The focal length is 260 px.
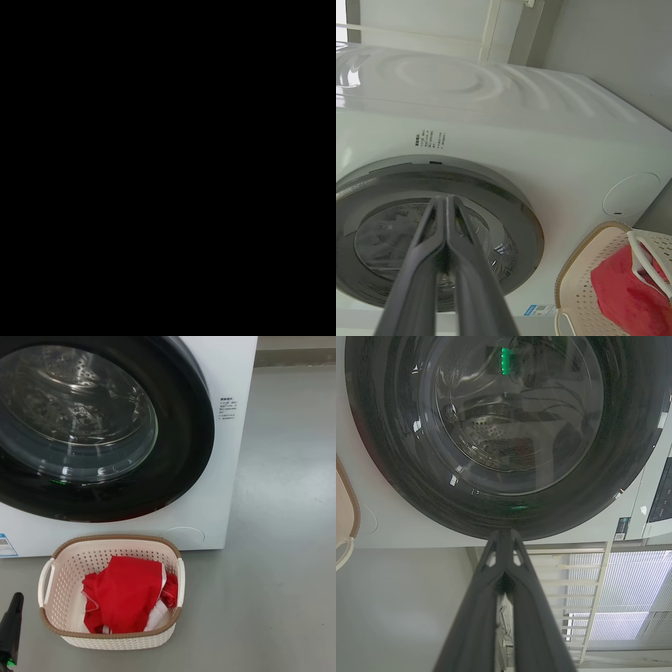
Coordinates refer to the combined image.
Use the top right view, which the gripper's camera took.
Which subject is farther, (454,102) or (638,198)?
(638,198)

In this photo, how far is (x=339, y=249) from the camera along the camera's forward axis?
46.2 centimetres

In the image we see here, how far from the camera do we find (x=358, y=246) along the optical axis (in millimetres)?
489

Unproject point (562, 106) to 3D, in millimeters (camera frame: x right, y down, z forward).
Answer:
(104, -115, 526)

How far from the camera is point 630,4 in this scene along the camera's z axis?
71.9cm

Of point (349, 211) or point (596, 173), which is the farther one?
point (596, 173)

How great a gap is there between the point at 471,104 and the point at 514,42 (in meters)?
0.85

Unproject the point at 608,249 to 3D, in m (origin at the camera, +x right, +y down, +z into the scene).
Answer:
(0.192, 0.155, 0.563)

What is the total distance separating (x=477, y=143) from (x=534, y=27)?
2.696 ft

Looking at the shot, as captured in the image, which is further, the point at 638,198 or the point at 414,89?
the point at 638,198

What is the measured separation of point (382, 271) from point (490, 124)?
17.14 inches

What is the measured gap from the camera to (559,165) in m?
0.47

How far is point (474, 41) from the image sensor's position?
1.11 metres

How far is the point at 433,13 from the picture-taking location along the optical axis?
1.00 m

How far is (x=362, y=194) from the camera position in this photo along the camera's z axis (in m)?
0.38

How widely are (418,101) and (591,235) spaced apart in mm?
425

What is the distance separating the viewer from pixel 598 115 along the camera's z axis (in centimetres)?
53.0
